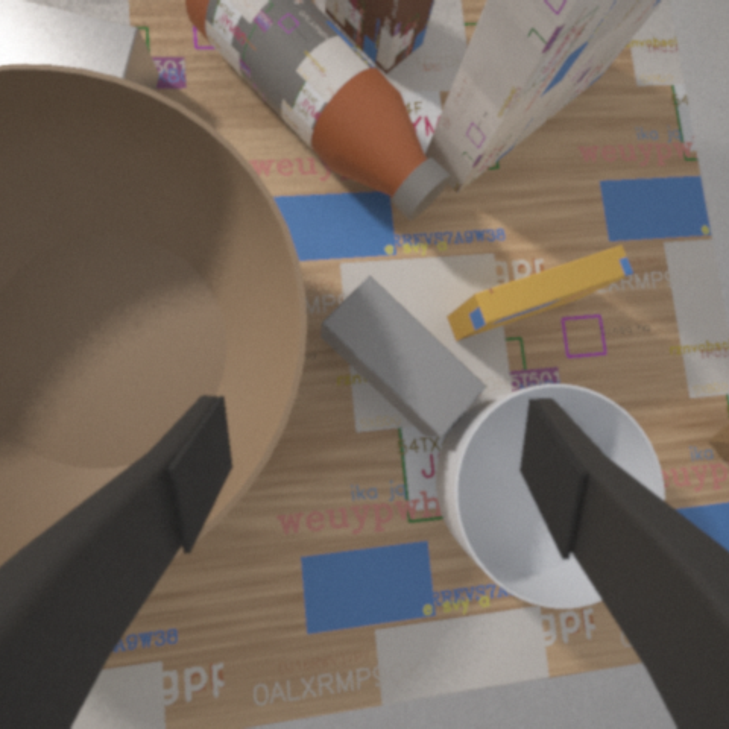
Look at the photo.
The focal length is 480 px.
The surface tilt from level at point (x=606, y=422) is 87°.
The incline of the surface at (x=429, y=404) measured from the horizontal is 0°.
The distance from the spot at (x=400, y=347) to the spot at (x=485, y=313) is 42 millimeters.
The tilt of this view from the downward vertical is 9°.
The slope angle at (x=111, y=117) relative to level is 73°.
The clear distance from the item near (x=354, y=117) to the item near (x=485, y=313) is 53 millimeters.
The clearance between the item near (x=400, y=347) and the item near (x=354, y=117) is 42 millimeters.
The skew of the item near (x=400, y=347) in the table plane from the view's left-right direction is 43°.
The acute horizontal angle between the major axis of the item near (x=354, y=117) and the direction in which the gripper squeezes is 45°.
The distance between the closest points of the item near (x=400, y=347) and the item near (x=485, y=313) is 18 millimeters.
